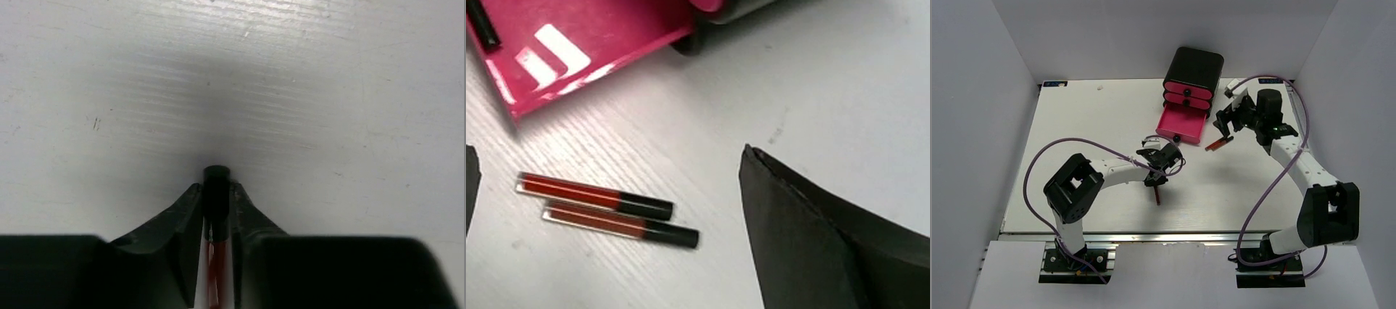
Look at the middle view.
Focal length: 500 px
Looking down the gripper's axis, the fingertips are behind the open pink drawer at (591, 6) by 19.8 centimetres.
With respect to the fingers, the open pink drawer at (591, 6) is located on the left.
